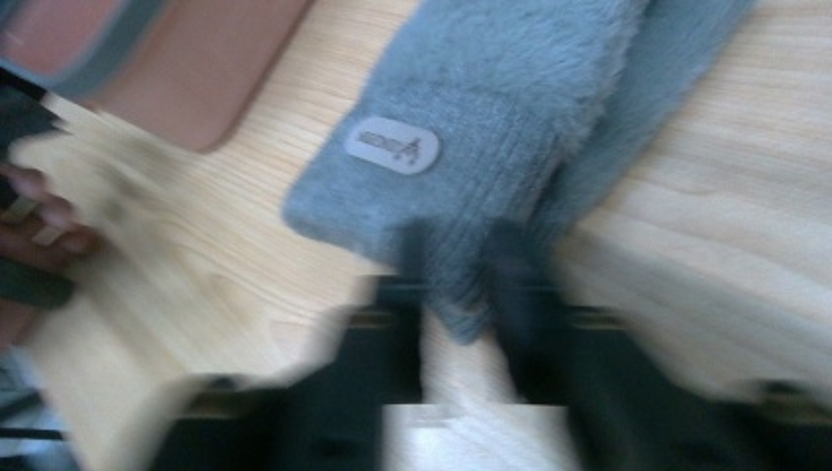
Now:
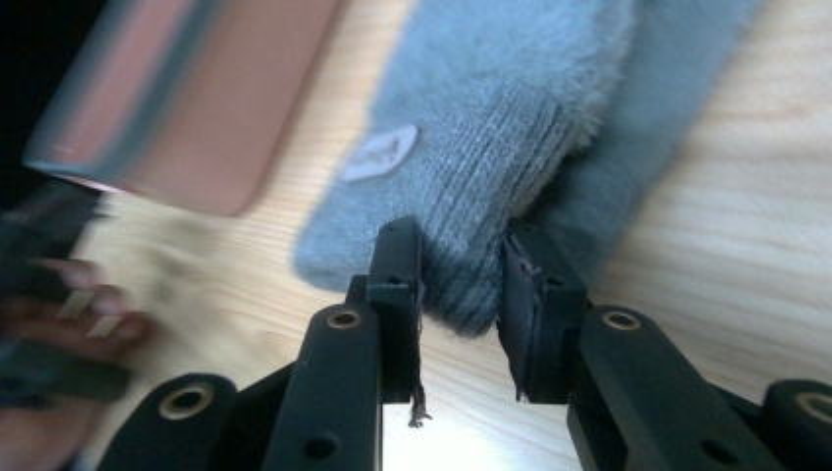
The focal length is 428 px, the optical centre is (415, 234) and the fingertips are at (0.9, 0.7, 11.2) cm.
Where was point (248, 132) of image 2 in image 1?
[224, 72]
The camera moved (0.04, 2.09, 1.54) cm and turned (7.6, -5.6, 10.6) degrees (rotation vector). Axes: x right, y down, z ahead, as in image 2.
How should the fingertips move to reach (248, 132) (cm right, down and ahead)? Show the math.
Same point in image 1: (224, 72)
Lens distortion: small
Without the rotation = (224, 72) rotated by (-7.6, 5.6, -10.6) degrees = (258, 170)
Disparity in y = 170 - 132 = 38 px
Pixels from centre = 170 - 234 = -64 px
Depth = (focal length · move down - pixels from centre · move ahead) / disparity = (428 · 2.09 - (-64) · 1.54) / 38 = (894.52 - (-98.56)) / 38 = 993.08 / 38 = 26.1 cm
Right of the camera = (x - centre x) · depth / focal length = (248 - 415) · 26.1 / 428 = -10.2 cm
Down from the camera = (y - centre y) · depth / focal length = (132 - 234) · 26.1 / 428 = -6.2 cm
From the fingertips = (right, down, depth) - fingertips = (-10.2, -6.2, 26.1) - (0.9, 0.7, 11.2) = (-11.1, -6.9, 14.9) cm
Would closing now pinch that exact spot? no
